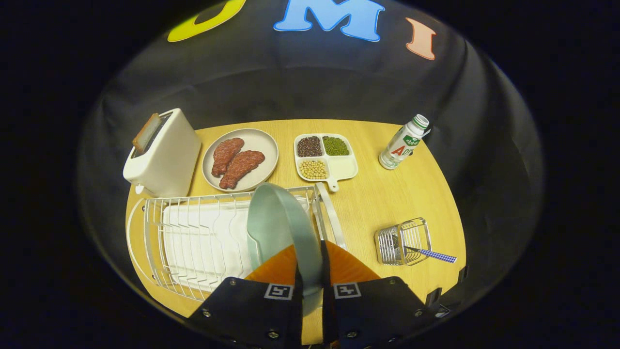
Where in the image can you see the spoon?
(433, 254)

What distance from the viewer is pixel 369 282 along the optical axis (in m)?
0.065

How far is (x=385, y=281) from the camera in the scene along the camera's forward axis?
0.208ft

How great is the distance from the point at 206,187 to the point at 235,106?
1.112 ft

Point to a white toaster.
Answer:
(162, 153)

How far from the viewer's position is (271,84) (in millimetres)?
411

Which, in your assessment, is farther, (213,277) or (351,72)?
(351,72)

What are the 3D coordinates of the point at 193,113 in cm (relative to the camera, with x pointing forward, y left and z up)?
(39.5, 44.3, 28.0)

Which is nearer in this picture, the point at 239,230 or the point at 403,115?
the point at 239,230

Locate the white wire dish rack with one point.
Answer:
[193,237]

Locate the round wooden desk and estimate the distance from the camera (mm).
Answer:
(387,194), 388 mm

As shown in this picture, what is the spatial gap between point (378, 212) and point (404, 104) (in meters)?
0.600

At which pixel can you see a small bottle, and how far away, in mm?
(404, 142), 328 mm

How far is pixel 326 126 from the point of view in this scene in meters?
0.501

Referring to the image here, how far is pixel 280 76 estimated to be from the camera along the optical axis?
1.289 ft

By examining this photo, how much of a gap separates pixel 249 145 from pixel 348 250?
389 millimetres

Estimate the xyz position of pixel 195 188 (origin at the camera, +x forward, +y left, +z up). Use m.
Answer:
(0.326, 0.308, -0.022)

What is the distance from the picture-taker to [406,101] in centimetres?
55.2

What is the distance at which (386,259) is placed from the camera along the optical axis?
26.7 cm

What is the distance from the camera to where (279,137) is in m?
0.443

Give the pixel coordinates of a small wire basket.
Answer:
(402, 240)

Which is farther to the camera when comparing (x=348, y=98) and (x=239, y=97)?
(x=348, y=98)

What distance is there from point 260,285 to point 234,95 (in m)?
0.573
